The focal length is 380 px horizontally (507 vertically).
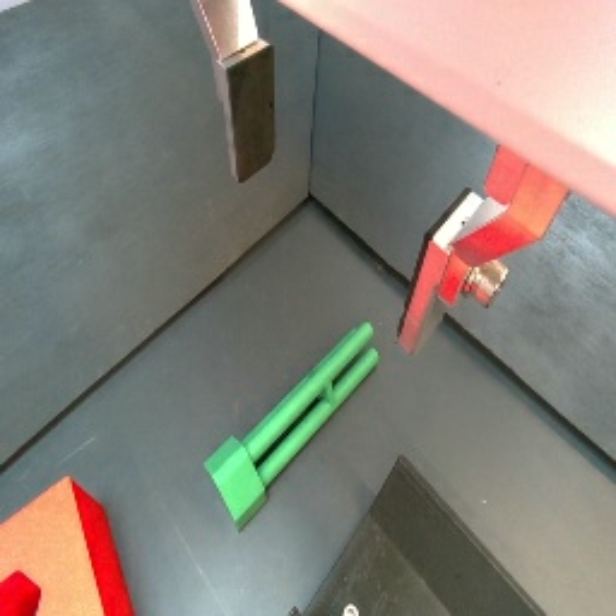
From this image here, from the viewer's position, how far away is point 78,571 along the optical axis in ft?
0.683

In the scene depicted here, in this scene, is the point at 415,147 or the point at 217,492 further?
the point at 415,147

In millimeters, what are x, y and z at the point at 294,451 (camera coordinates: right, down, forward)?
(-5, 78, 278)

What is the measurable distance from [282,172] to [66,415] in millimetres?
257

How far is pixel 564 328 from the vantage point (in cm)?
29.1

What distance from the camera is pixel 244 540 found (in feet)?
0.859

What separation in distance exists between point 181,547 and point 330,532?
0.104m

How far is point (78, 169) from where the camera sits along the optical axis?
0.295m

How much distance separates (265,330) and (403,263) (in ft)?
0.450

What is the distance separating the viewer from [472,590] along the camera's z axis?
0.743ft

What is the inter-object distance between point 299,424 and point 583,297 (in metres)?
0.229

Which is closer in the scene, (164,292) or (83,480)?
(83,480)

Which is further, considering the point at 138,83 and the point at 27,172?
the point at 138,83

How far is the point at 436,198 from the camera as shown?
33.9 cm

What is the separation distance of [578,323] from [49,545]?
1.236 feet

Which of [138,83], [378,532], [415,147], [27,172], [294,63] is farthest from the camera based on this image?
[294,63]

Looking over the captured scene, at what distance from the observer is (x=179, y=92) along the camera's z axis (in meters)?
0.331

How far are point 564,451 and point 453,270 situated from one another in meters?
0.252

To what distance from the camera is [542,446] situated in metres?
0.290

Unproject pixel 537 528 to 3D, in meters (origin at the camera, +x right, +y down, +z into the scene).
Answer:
(0.167, 0.115, 0.263)

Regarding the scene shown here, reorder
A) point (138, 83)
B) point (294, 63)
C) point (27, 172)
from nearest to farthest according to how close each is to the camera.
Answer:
point (27, 172) → point (138, 83) → point (294, 63)

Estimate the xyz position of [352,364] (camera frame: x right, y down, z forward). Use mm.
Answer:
(44, 35, 322)

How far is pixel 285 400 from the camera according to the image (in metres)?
0.277
